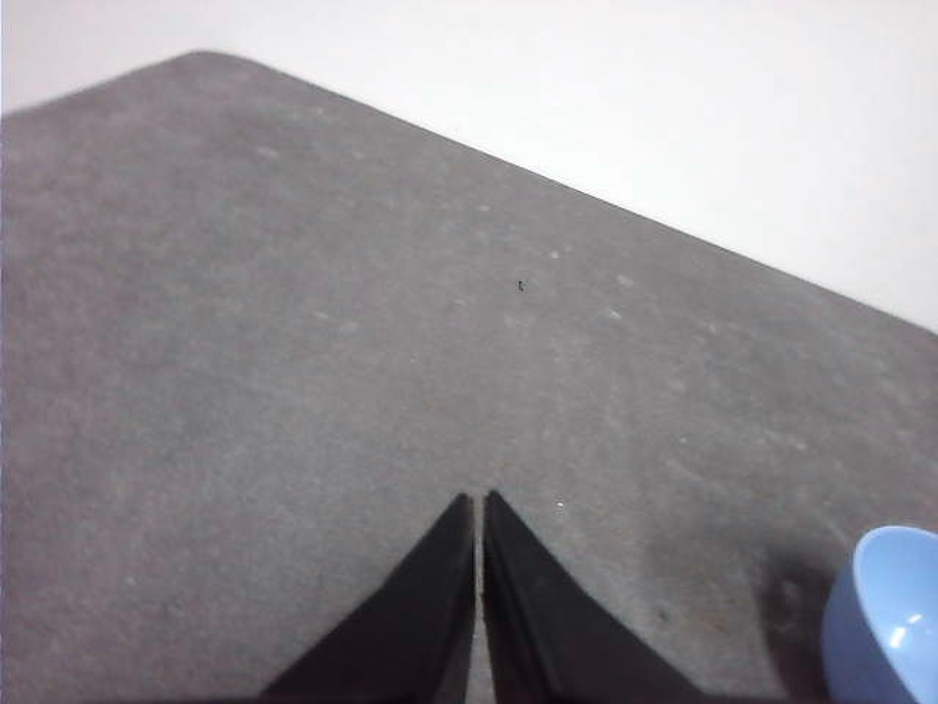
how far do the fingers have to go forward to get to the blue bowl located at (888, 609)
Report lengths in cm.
13.3 cm

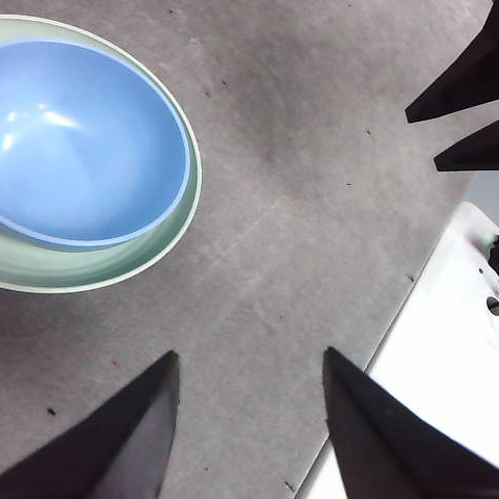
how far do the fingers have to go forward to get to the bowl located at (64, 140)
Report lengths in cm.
19.9 cm

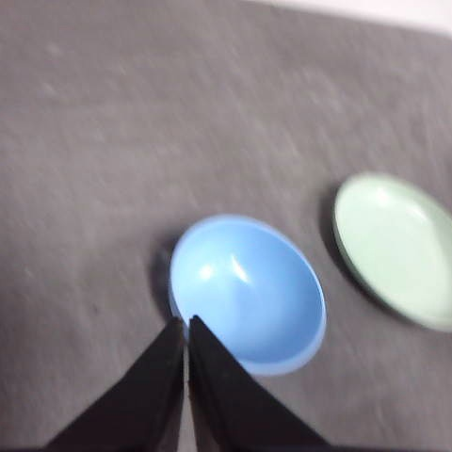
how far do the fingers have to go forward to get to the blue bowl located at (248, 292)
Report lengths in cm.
24.6 cm

